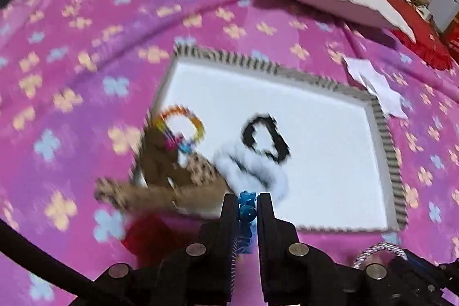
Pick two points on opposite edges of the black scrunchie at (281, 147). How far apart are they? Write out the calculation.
Actual span ≈ 6.2 cm
Opposite edges: (246, 124), (289, 149)
Span in pixels = √((289 − 246)² + (149 − 124)²) = 50 px
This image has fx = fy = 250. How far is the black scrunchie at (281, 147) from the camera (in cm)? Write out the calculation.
Distance from the camera = focal length × actual span / span in pixels = 250 × 6.2 / 50 = 31.0 cm
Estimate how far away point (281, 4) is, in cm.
55.2
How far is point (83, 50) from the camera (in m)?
0.309
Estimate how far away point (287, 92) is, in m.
0.381
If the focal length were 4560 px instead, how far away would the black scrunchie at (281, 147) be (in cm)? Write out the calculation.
Distance from the camera = focal length × actual span / span in pixels = 4560 × 6.2 / 50 = 565.4 cm
